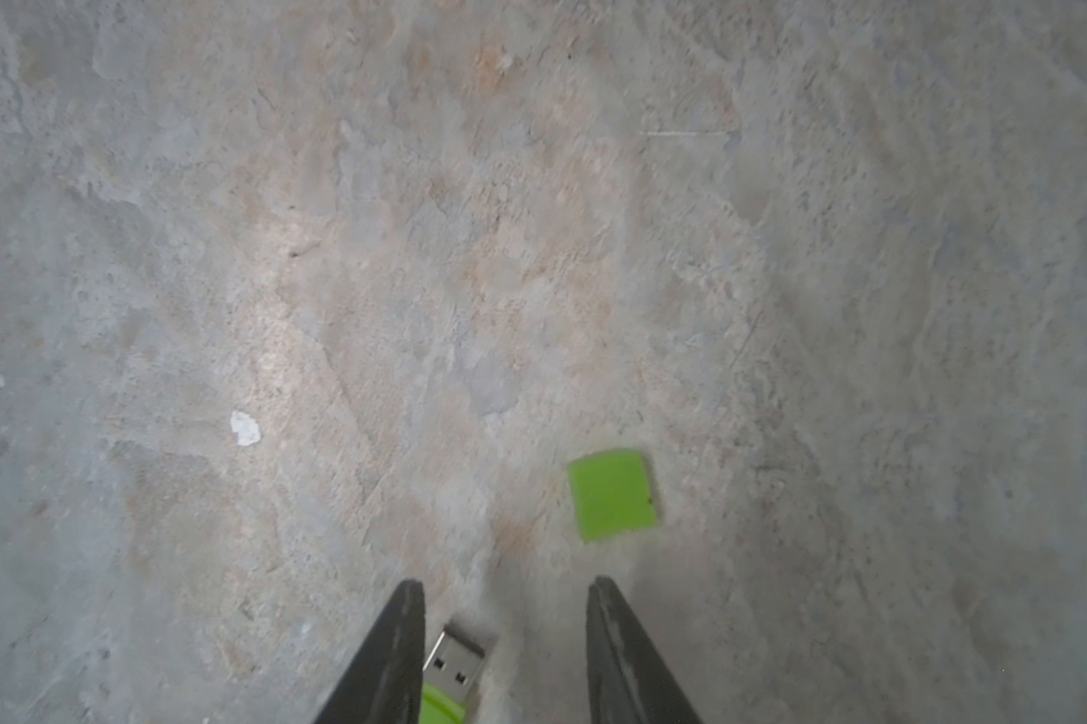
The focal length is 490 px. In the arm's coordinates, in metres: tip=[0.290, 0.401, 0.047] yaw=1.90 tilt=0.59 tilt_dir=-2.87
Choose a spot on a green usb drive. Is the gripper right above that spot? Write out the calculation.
Green usb drive: at (453, 662)
Where the gripper would land: (502, 551)
Error right in the image ~ -0.012 m
Error up in the image ~ -0.025 m
Image right, in the arm's axes = (cos(yaw), sin(yaw)) = (cos(1.90), sin(1.90)) = (-0.323, 0.946)
Image up, in the arm's axes = (-sin(yaw), cos(yaw)) = (-0.946, -0.323)
Move = error right * image right + error up * image up = -0.012 * (-0.323, 0.946) + (-0.025) * (-0.946, -0.323) = (0.028, -0.003) m
Goal = tip + move = (0.290, 0.401) + (0.028, -0.003) = (0.318, 0.398) m
Length of the move = sqrt(0.028**2 + (-0.003)**2) = 0.028 m
Lined up (within 0.02 m)? 0.028 >= 0.02, so no
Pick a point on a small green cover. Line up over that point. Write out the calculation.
Small green cover: at (612, 494)
Where the gripper would land: (502, 551)
Error right in the image ~ 0.028 m
Error up in the image ~ 0.014 m
Image right, in the arm's axes = (cos(yaw), sin(yaw)) = (cos(1.90), sin(1.90)) = (-0.323, 0.946)
Image up, in the arm's axes = (-sin(yaw), cos(yaw)) = (-0.946, -0.323)
Move = error right * image right + error up * image up = 0.028 * (-0.323, 0.946) + 0.014 * (-0.946, -0.323) = (-0.022, 0.022) m
Goal = tip + move = (0.290, 0.401) + (-0.022, 0.022) = (0.268, 0.423) m
Length of the move = sqrt((-0.022)**2 + 0.022**2) = 0.031 m
Lined up already (within 0.02 m)? 0.031 >= 0.02, so no
